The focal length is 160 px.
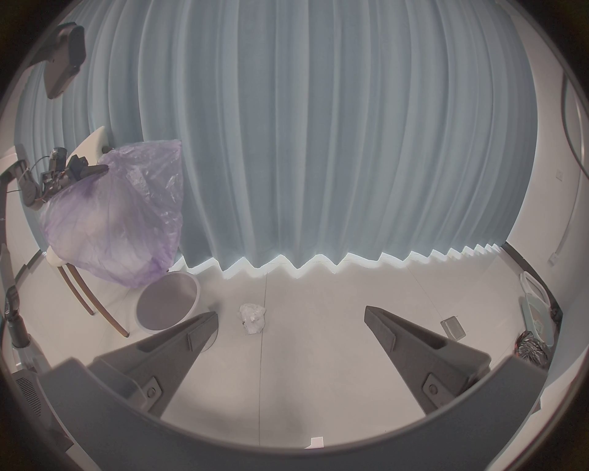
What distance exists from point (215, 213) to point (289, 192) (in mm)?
315

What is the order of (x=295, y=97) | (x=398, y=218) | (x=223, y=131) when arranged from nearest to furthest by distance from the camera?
1. (x=295, y=97)
2. (x=223, y=131)
3. (x=398, y=218)

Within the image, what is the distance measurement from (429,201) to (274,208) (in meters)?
0.690

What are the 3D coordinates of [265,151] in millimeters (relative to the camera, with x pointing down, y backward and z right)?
(-302, -523, -101)

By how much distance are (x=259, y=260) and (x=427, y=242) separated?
35.98 inches

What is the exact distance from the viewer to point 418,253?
795mm

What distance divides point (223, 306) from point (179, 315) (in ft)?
0.616

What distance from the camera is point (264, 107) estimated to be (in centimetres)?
43.2

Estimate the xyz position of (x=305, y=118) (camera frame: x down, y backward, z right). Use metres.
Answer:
(-0.351, -0.410, 0.036)

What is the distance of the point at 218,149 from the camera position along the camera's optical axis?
52.3 centimetres

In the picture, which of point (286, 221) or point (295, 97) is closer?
point (295, 97)

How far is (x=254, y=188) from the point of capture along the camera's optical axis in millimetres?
567

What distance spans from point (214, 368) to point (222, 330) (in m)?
0.149

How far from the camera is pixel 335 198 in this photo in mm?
618

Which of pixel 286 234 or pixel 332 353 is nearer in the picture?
pixel 332 353

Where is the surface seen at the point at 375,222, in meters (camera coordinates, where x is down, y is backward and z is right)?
(-0.062, -0.670, 0.369)

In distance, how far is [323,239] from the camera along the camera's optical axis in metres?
0.732

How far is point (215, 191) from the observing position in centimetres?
58.2

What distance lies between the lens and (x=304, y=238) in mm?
691

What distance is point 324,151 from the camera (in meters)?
0.513

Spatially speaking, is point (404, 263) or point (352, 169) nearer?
point (352, 169)

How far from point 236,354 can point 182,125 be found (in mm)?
794

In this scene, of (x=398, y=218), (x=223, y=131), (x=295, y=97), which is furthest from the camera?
(x=398, y=218)
